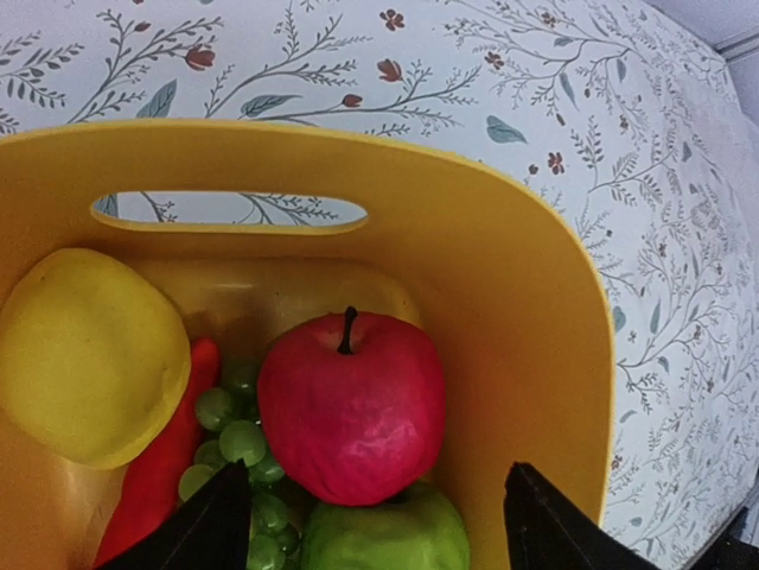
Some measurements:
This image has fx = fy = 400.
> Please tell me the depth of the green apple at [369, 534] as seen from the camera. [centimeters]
13.0 cm
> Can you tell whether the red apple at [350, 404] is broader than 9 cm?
Nope
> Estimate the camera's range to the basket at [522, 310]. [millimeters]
125 mm
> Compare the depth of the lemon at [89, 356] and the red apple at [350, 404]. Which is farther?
The red apple
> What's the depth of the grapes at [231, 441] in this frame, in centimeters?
13.7 cm
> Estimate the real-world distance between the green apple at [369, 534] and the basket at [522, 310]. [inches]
3.9 in
